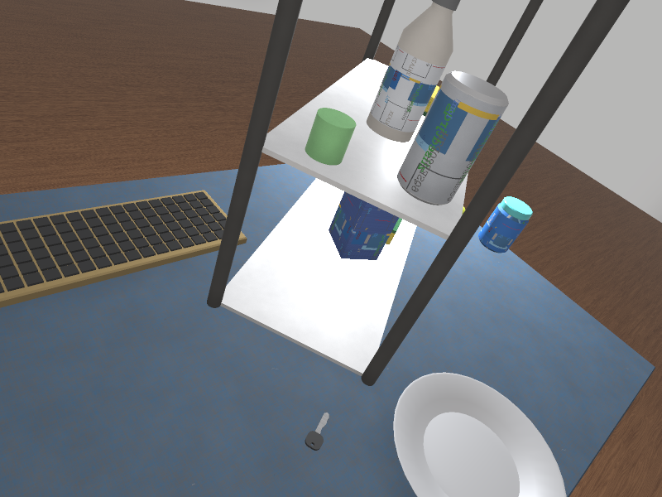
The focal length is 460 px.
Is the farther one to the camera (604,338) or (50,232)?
(604,338)

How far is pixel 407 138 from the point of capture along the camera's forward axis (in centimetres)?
59.4

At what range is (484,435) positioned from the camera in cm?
57.8

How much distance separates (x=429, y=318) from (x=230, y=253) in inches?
13.65

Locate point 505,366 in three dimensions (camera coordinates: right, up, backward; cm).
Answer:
(26.6, -18.0, -69.5)

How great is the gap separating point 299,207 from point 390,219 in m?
0.19

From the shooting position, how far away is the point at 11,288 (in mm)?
500

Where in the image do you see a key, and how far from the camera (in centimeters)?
(316, 435), 50.3 centimeters

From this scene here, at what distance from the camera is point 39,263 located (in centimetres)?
53.6

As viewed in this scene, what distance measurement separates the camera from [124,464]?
1.381ft

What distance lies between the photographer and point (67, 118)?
2382 millimetres

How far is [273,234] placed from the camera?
742mm

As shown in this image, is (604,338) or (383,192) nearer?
(383,192)

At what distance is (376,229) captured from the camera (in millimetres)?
731

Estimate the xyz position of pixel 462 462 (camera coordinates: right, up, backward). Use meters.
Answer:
(0.155, -0.252, -0.537)

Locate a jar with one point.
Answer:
(505, 224)

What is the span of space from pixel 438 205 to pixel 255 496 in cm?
34.4

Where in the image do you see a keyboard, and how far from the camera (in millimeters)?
(104,243), 594 millimeters

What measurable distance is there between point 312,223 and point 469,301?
0.31m

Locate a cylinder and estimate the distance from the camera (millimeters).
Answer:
[329, 136], 457 millimeters

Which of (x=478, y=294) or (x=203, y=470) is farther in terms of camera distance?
(x=478, y=294)
